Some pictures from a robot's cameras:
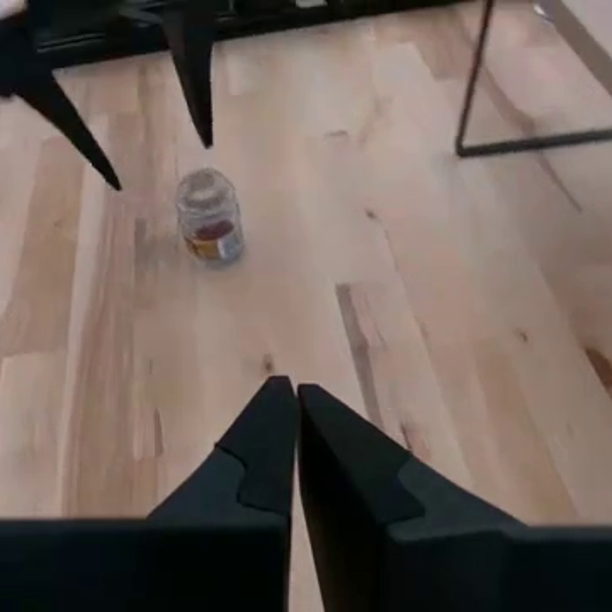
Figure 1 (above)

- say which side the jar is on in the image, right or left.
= left
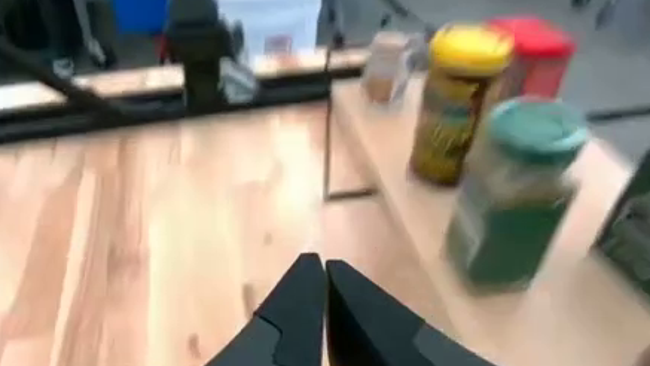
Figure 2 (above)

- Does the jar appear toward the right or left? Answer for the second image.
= right
